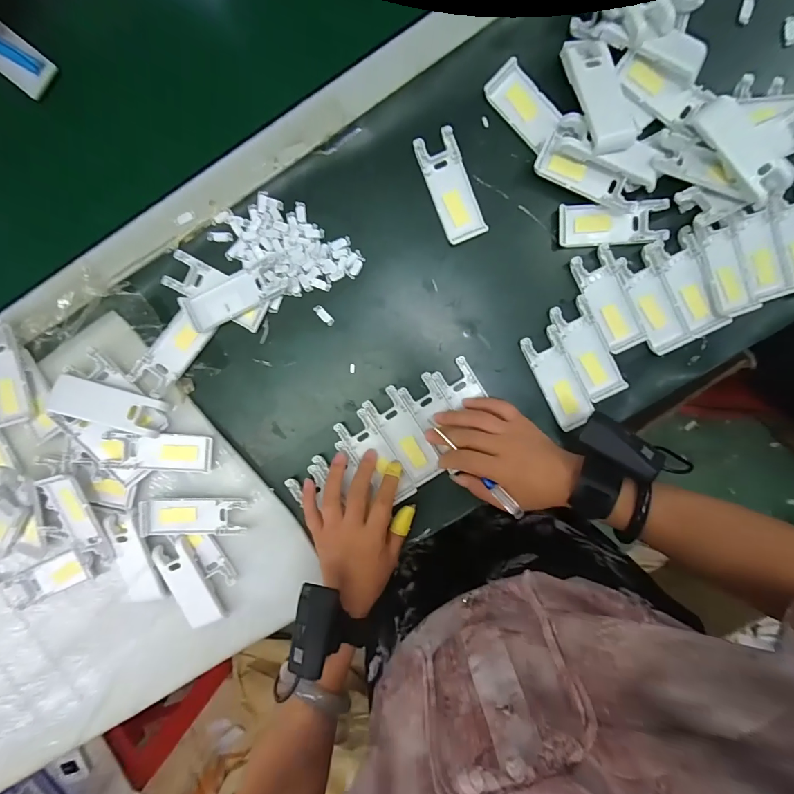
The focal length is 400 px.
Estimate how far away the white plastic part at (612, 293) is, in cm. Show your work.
Edges: (578, 256), (618, 353)
Real size ~ 10.7 cm
Size in pixels = sqrt((618 - 578)**2 + (353 - 256)**2) = 105 px
Distance = focal length * real size / size in pixels = 400 * 10.7 / 105 = 40.8 cm
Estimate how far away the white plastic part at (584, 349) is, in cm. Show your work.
Edges: (556, 307), (604, 399)
Real size ~ 10.7 cm
Size in pixels = sqrt((604 - 556)**2 + (399 - 307)**2) = 104 px
Distance = focal length * real size / size in pixels = 400 * 10.7 / 104 = 41.2 cm
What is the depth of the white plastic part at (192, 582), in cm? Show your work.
Edges: (170, 538), (215, 622)
Real size ~ 10.2 cm
Size in pixels = sqrt((215 - 170)**2 + (622 - 538)**2) = 95 px
Distance = focal length * real size / size in pixels = 400 * 10.2 / 95 = 42.9 cm
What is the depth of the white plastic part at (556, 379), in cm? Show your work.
Edges: (527, 338), (573, 429)
Real size ~ 10.6 cm
Size in pixels = sqrt((573 - 527)**2 + (429 - 338)**2) = 102 px
Distance = focal length * real size / size in pixels = 400 * 10.6 / 102 = 41.6 cm
